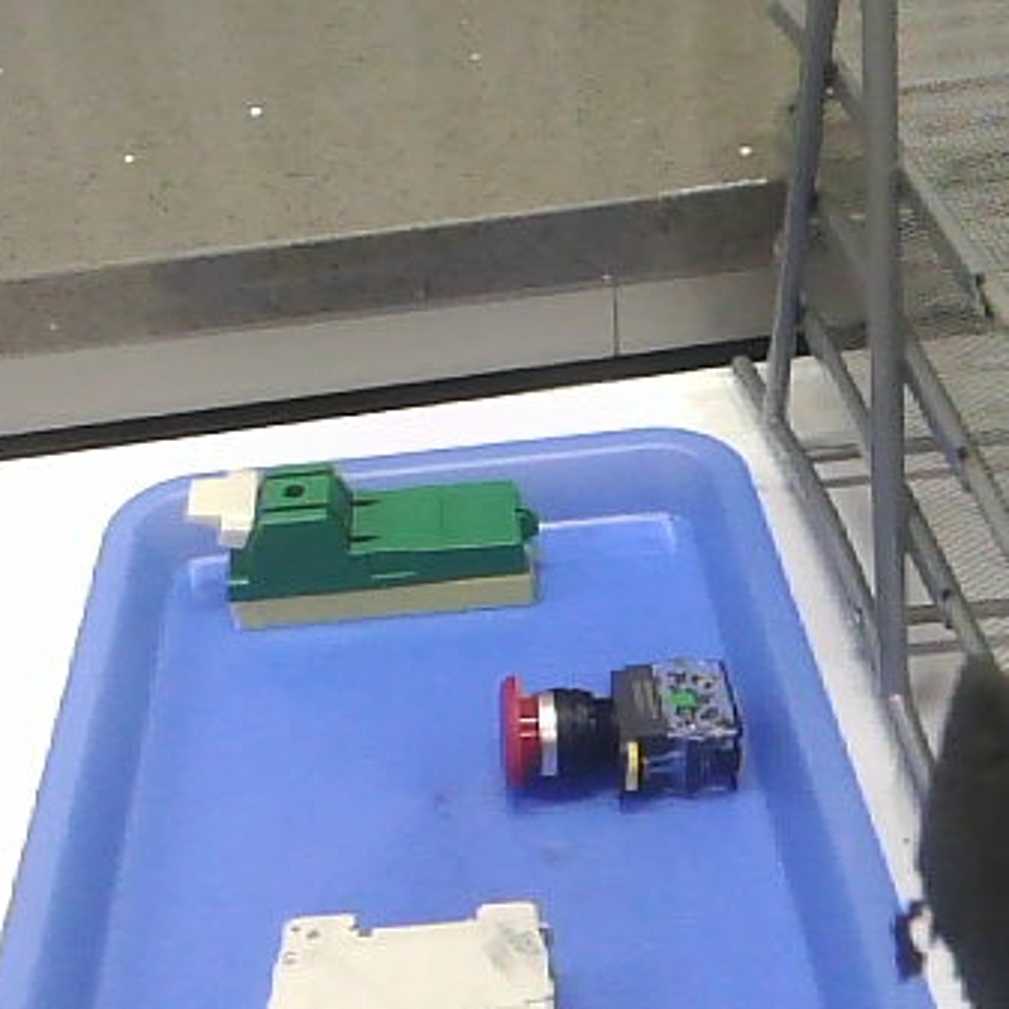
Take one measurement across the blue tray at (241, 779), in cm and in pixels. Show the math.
True span ~ 25.5 cm
Edge pixels: (34, 826), (869, 826)
Span in the image = 869 - 34 = 835 px
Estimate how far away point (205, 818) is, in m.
0.50
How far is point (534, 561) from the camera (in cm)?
56.8
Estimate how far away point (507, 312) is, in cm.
66.9
